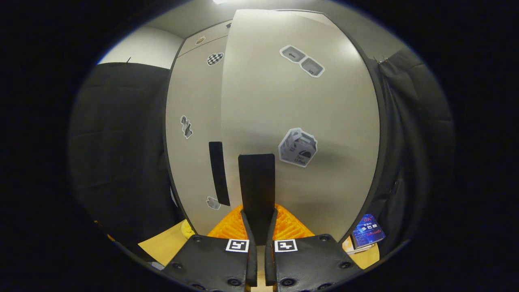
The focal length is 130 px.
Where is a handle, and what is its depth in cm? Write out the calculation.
Position in the image: (256, 182)
Edges: (242, 199), (275, 199)
Size in the image = 275 - 242 = 33 px
Actual size ≈ 3.4 cm
Depth = focal length × actual size / size in the image = 130 × 3.4 / 33 = 13.4 cm
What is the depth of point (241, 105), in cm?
17.1
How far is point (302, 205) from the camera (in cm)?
17.6
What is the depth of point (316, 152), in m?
0.159
